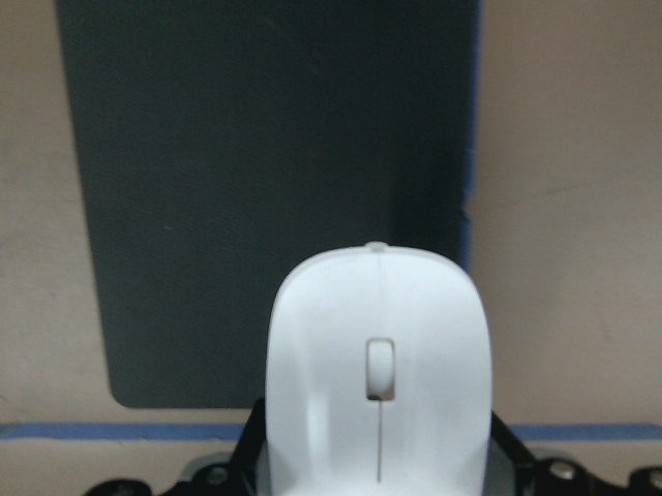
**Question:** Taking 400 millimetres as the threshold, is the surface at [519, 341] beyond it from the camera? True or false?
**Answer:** False

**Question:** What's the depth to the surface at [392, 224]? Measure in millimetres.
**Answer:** 213 millimetres from the camera.

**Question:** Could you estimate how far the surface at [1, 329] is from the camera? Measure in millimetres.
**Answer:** Estimated at 225 millimetres.

